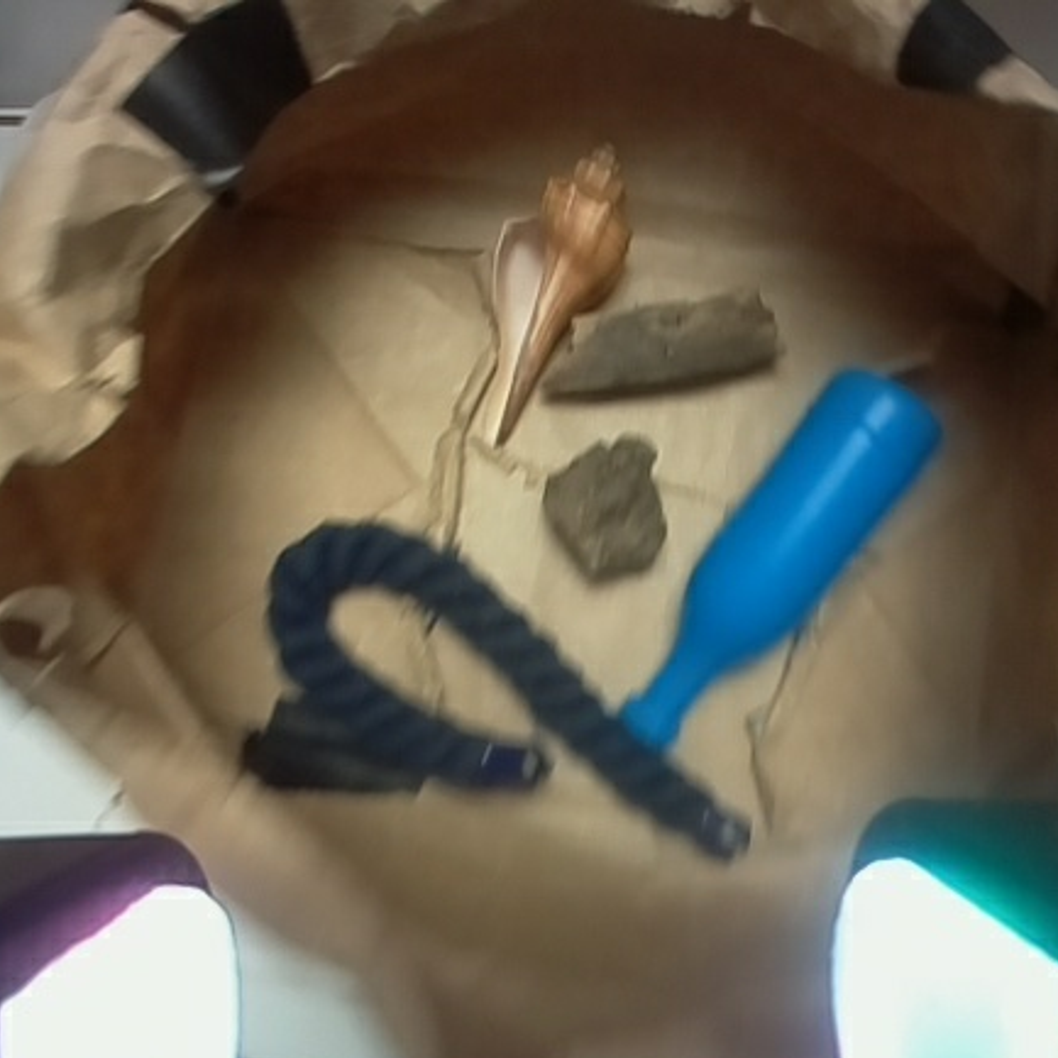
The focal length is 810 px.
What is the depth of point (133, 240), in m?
0.175
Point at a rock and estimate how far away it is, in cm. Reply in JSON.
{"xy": [604, 507], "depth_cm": 24.4}
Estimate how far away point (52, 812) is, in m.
0.274
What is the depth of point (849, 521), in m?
0.224
